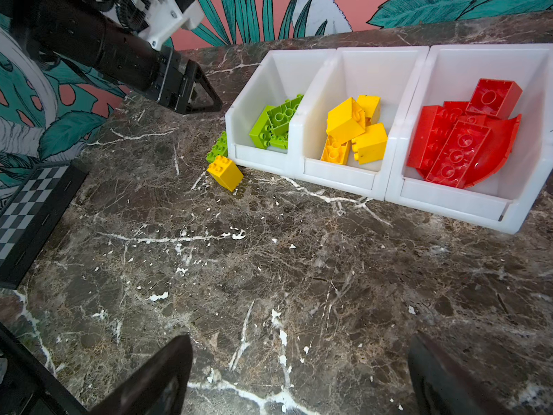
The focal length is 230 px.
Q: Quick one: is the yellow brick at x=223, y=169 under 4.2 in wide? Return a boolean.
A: true
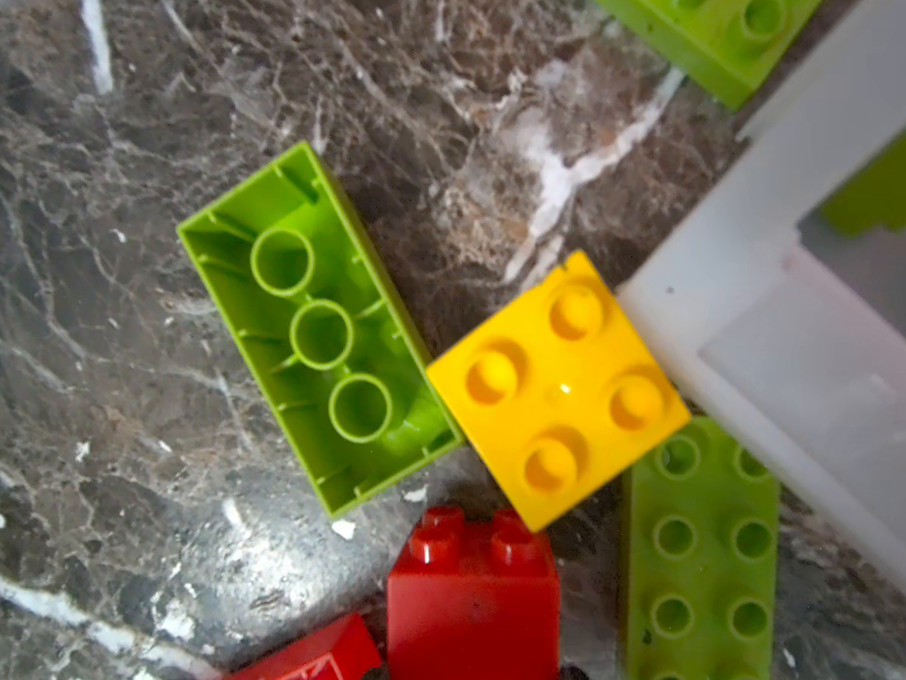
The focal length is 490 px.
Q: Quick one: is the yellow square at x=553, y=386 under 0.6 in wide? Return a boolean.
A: false
